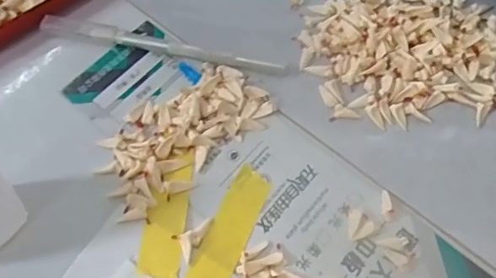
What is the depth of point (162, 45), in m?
0.272
